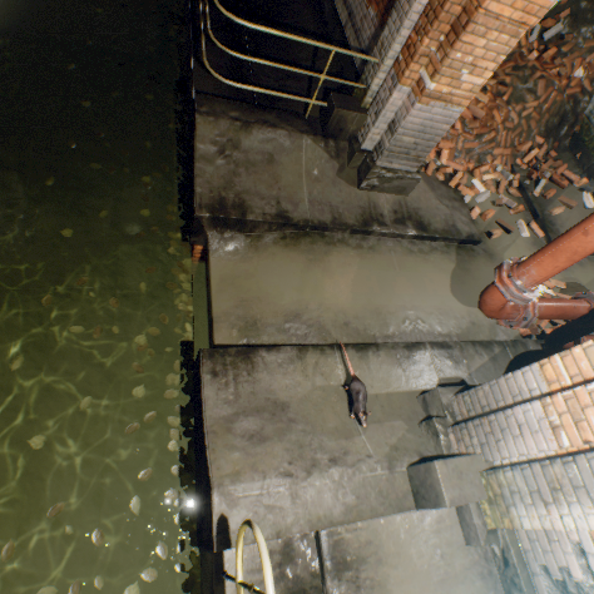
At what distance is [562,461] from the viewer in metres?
2.73

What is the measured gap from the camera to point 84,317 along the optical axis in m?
8.59

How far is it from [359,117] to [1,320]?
797 centimetres

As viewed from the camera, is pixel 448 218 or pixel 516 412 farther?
pixel 448 218

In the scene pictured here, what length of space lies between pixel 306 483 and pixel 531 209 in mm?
6553

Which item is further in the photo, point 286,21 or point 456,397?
point 286,21

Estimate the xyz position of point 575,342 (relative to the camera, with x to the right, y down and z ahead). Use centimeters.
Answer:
(361, 58, 514)

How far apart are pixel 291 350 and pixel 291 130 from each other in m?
3.04

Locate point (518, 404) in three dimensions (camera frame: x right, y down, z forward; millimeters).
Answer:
(1846, 884, 3335)

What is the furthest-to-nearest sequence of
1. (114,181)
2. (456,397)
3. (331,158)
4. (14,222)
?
(114,181), (14,222), (331,158), (456,397)

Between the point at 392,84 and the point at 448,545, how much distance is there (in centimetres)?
492

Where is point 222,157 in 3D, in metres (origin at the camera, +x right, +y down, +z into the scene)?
(-0.94, -1.78, 5.05)

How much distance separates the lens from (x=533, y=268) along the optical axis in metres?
2.93

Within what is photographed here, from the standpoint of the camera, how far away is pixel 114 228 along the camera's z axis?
31.6ft

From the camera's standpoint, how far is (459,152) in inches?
274

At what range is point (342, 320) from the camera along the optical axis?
4.81 metres

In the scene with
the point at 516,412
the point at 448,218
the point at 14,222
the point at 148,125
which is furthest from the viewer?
the point at 148,125

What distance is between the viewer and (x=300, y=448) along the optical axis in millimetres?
3597

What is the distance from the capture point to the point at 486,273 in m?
6.08

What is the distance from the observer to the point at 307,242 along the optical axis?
5.20 metres

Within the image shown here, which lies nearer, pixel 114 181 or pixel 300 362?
pixel 300 362

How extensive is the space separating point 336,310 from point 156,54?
11130 mm

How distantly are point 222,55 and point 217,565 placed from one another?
653 cm
